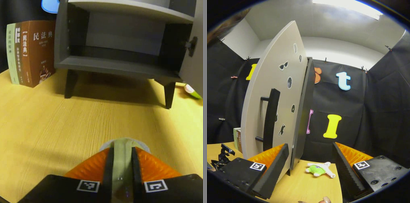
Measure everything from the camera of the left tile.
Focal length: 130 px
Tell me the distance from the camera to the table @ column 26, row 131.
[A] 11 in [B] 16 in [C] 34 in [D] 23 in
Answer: A
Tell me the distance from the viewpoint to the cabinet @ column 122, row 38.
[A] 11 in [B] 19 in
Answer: B
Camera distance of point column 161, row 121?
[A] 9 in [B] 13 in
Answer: B
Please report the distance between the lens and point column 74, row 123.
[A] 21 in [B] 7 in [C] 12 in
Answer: C
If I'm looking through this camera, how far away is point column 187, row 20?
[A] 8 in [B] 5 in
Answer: A
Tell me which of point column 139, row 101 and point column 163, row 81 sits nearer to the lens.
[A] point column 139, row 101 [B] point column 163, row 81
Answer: B
